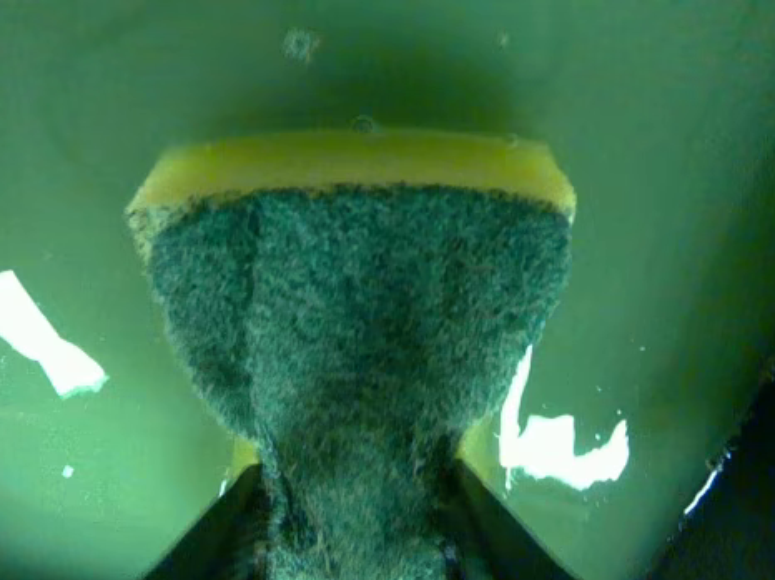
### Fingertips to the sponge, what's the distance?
about 5.1 centimeters

